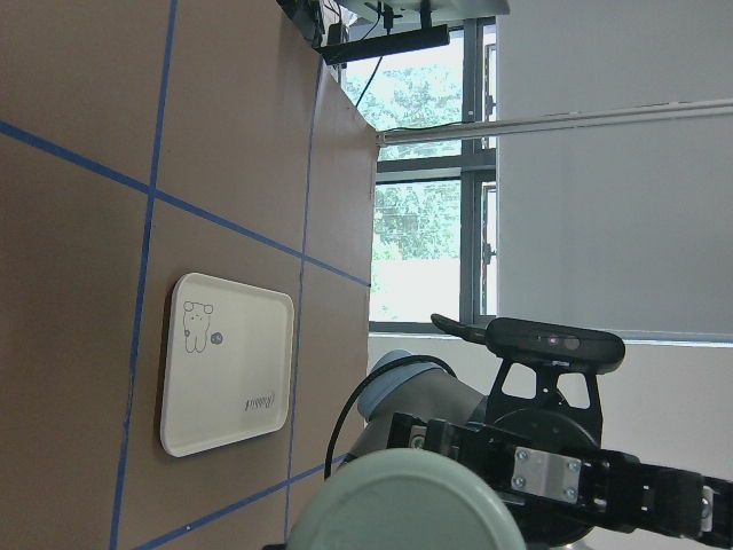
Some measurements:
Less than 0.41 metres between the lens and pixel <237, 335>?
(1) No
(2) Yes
(1) No
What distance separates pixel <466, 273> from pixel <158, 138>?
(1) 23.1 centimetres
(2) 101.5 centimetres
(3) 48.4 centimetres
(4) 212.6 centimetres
(4) 212.6 centimetres
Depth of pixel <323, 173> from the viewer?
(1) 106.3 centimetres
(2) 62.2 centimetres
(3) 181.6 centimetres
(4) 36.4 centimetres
(1) 106.3 centimetres
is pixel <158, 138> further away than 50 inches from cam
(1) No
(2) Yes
(1) No
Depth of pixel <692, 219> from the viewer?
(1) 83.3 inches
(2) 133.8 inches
(1) 83.3 inches
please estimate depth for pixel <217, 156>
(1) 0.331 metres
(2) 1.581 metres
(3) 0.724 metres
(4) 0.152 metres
(3) 0.724 metres
